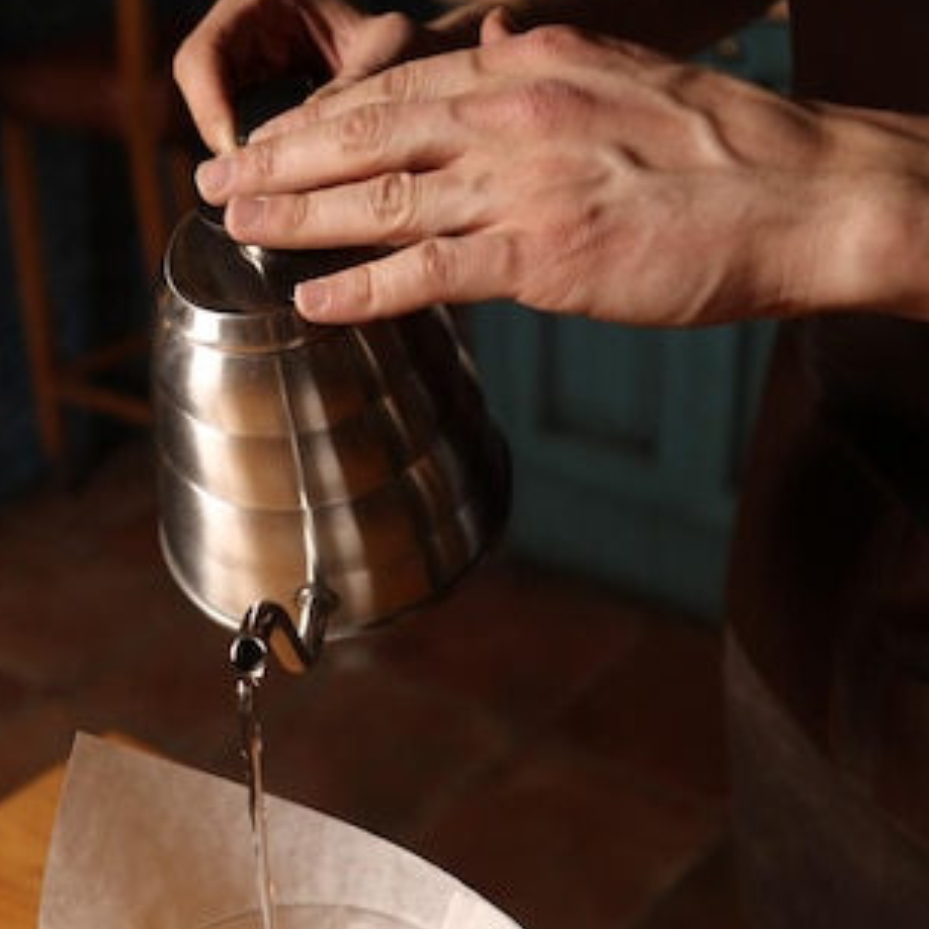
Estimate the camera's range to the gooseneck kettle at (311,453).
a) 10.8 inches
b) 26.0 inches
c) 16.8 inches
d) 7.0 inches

b

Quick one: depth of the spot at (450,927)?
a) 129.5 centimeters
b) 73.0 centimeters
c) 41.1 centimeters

b

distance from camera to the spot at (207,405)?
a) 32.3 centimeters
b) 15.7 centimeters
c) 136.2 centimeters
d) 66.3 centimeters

d

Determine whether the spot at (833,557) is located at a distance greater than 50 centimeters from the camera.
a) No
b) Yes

b

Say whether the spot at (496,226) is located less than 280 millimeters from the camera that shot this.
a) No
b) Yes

a

